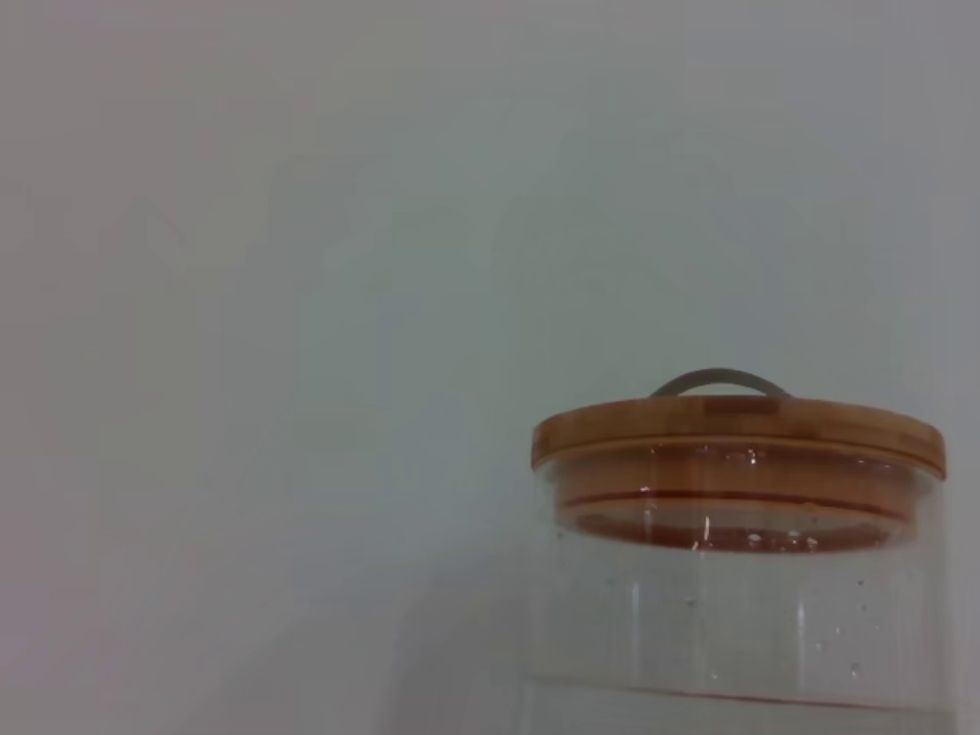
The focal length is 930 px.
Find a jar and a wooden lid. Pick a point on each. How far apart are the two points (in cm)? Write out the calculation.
Jar: at (740, 570), depth: about 30.8 cm
Wooden lid: at (777, 420), depth: about 29.0 cm
Offset in the image plane: about 5.1 cm
Depth offset = 30.8 - 29.0 = 1.8 cm
Straight-line distance = sqrt(offset in the image plane^2 + depth offset^2) = sqrt(5.1^2 + 1.8^2) = 5.4 cm
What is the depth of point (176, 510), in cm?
43.1
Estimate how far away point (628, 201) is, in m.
0.489
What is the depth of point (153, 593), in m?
0.420
